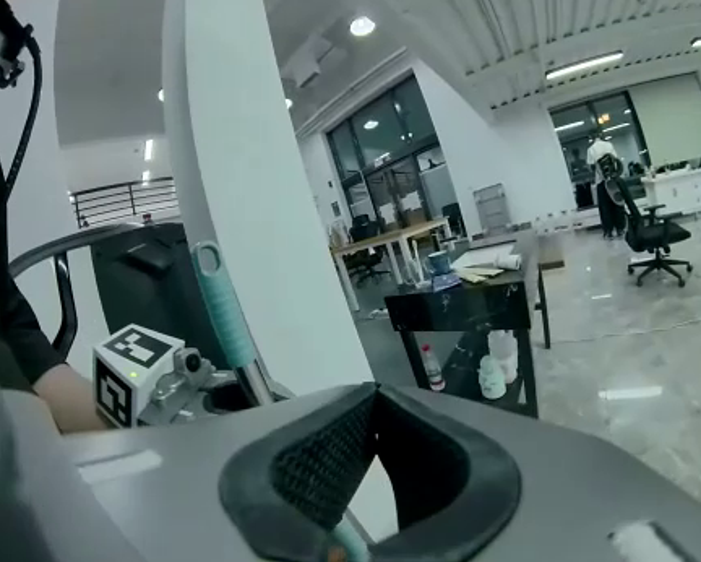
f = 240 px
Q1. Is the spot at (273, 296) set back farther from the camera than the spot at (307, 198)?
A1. No

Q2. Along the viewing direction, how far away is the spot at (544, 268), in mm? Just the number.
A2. 2639

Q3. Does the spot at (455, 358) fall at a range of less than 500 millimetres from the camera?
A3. No

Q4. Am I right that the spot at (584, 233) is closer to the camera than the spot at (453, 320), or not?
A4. No

